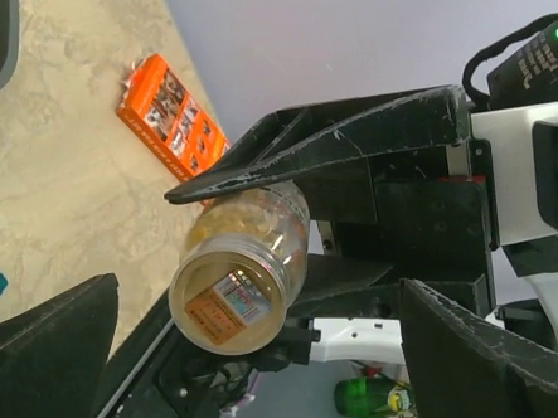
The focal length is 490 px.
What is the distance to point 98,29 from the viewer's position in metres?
0.541

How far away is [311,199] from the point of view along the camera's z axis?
25.5 cm

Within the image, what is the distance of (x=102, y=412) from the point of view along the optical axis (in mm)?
454

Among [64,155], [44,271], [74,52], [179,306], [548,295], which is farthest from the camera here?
[74,52]

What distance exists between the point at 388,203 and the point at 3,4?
1.113ft

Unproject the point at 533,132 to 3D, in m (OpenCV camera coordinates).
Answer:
(0.099, -0.030, 0.188)

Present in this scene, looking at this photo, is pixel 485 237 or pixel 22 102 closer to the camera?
pixel 485 237

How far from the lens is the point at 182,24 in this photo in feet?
2.357

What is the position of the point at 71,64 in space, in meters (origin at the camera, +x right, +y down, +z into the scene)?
(-0.212, -0.147, 0.497)

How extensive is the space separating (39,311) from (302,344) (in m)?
0.414

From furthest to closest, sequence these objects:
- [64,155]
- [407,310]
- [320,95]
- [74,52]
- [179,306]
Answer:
[320,95]
[74,52]
[64,155]
[179,306]
[407,310]

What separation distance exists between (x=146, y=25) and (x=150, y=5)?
0.037m

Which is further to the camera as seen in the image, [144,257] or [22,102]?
[144,257]

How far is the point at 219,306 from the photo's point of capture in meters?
0.162

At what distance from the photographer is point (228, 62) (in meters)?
0.727

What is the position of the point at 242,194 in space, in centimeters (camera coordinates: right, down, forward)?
(-1.5, -0.6, 20.1)

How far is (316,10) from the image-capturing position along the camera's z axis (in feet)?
2.148

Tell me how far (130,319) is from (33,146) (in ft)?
0.635

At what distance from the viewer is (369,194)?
23.2 cm

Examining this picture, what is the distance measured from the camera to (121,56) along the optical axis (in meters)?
0.565

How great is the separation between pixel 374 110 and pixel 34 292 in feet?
1.139

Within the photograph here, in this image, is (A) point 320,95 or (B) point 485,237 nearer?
(B) point 485,237

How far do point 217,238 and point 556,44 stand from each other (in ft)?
0.611
